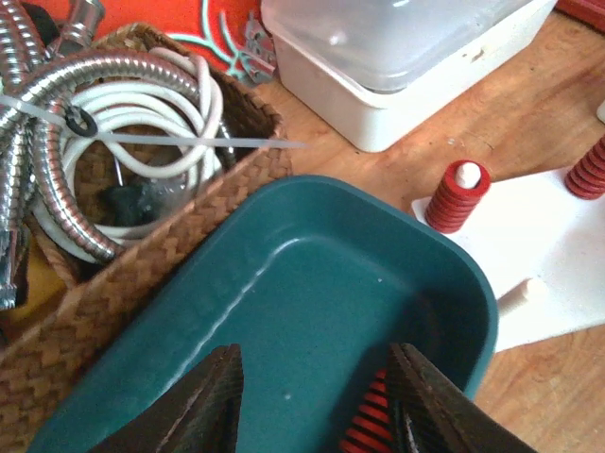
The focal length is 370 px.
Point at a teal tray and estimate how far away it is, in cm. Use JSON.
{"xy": [318, 276], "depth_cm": 27.2}
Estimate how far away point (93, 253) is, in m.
0.198
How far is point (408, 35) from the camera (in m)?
0.237
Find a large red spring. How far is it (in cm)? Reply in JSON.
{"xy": [455, 200], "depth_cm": 24.0}
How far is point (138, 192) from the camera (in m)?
0.243
